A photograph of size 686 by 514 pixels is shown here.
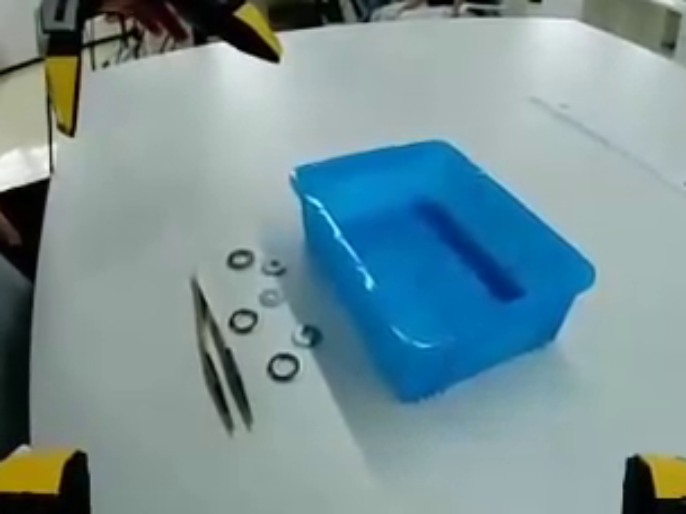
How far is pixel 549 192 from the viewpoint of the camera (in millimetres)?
387

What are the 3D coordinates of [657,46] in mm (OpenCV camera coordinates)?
(2284, -1540, 2690)

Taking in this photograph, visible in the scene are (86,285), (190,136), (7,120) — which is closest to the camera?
(86,285)

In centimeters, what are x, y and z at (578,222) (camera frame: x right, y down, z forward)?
(19.1, -2.8, 35.4)

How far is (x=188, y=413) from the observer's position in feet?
0.752

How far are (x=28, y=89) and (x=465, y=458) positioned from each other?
4.129m

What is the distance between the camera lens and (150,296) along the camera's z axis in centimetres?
29.5

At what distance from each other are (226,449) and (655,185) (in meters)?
0.446

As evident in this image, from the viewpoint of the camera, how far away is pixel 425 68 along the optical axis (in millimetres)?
639

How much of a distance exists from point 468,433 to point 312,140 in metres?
0.324

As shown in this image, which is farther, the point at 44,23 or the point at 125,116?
the point at 125,116

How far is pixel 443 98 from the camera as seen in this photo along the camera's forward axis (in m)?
0.550

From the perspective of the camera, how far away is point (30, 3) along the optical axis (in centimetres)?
317.5

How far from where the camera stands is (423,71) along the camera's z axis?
2.055ft

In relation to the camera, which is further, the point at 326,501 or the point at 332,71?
the point at 332,71

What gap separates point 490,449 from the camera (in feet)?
0.693

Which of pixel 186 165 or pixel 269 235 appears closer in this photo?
pixel 269 235

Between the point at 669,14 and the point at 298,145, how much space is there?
139.66 inches

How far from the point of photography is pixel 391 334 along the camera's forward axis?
0.710 ft

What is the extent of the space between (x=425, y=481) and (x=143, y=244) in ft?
0.839

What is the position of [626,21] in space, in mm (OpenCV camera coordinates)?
(1950, -1638, 2601)

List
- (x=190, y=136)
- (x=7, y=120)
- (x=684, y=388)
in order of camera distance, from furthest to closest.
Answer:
1. (x=7, y=120)
2. (x=190, y=136)
3. (x=684, y=388)

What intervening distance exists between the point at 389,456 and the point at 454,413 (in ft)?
0.136
